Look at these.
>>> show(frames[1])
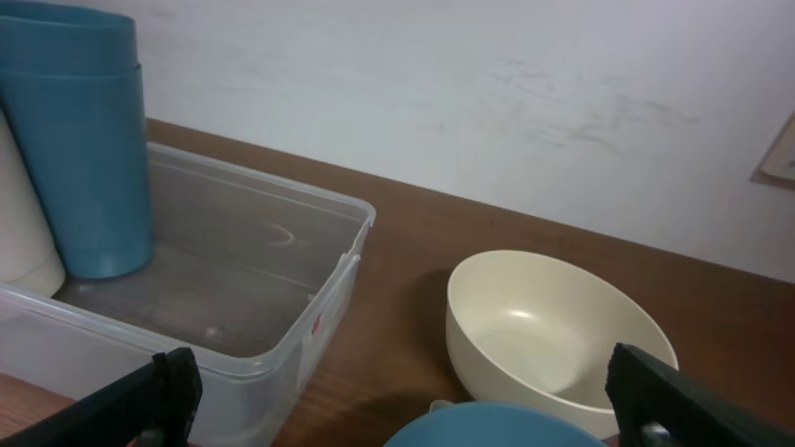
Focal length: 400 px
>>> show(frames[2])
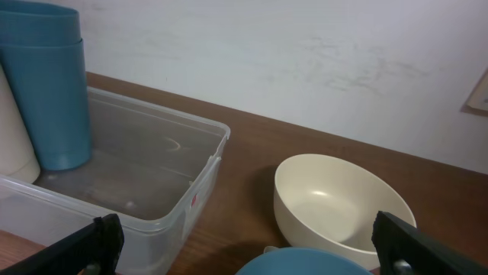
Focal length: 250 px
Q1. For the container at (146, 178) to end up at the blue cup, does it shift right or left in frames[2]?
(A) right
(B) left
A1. (B) left

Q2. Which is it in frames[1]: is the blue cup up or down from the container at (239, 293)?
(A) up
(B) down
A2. (A) up

